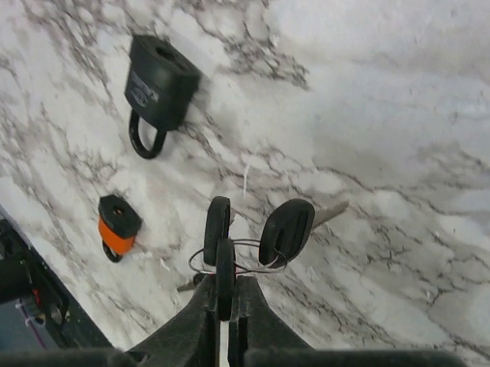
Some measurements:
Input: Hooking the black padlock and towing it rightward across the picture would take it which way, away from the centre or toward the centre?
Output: toward the centre
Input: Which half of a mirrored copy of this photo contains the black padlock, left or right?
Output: right
